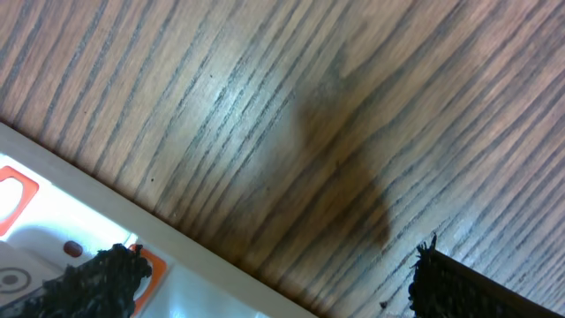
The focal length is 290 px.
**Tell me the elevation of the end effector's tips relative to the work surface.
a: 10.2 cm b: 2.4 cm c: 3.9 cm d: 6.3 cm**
b

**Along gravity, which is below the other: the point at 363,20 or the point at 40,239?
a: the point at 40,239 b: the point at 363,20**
b

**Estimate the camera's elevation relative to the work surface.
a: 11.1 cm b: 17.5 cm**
a

